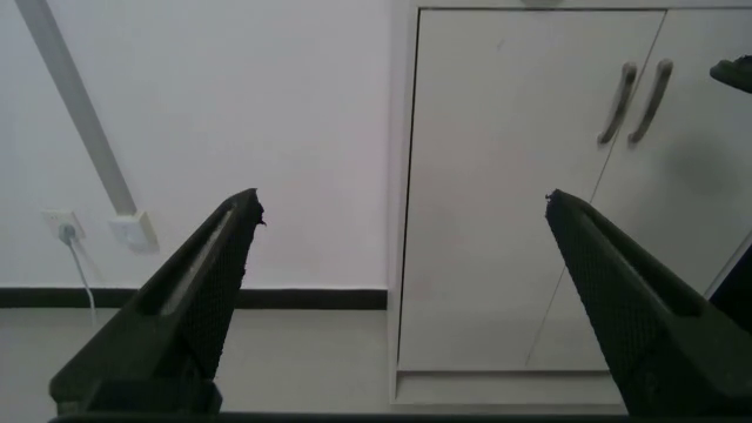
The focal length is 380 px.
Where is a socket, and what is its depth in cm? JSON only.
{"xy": [59, 216], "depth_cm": 64.6}
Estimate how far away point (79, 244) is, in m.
0.68
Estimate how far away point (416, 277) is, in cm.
45.6
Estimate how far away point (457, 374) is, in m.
0.67
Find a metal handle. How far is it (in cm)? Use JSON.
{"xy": [630, 68], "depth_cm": 31.8}
